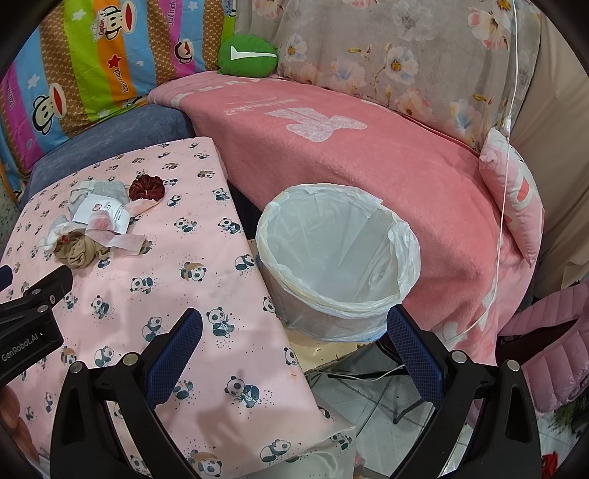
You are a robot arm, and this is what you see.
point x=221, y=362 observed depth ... 20.3 centimetres
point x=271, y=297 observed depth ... 29.9 centimetres
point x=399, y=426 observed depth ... 70.4 centimetres
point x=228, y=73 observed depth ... 96.2 centimetres
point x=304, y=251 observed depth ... 49.3 centimetres
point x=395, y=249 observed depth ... 34.3 centimetres
